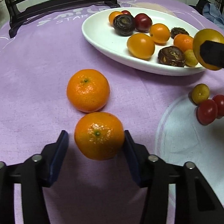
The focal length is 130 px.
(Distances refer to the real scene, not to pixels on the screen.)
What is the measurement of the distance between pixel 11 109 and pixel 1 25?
113.9 centimetres

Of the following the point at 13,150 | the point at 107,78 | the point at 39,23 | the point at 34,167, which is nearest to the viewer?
the point at 34,167

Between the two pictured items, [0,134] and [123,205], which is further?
[0,134]

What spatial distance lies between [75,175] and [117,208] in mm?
49

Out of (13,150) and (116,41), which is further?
(116,41)

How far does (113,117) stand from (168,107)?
0.247 ft

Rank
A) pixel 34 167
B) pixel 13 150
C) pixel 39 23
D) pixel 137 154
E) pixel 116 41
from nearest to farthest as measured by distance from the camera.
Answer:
pixel 34 167, pixel 137 154, pixel 13 150, pixel 116 41, pixel 39 23

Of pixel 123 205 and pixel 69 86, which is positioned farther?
pixel 69 86

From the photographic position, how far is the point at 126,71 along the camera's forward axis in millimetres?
174

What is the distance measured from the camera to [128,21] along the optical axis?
0.201 metres

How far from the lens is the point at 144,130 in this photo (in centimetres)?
13.4

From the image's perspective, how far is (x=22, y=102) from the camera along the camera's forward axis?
0.468 feet

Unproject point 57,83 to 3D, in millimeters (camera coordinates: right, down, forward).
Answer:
(-72, -37, 161)

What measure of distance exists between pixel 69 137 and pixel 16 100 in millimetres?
95

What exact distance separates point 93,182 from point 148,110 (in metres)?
0.095

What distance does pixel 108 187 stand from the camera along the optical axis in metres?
0.104

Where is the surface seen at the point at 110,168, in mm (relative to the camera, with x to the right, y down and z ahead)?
(0, 52, 114)

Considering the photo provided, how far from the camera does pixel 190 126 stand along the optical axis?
5.36 inches

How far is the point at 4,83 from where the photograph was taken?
15.7cm

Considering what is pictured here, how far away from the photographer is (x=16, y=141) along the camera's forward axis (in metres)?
0.117

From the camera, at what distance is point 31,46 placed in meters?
0.210

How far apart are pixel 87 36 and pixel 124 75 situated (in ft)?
0.258

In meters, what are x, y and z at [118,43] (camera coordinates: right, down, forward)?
(0.013, -0.116, 0.204)
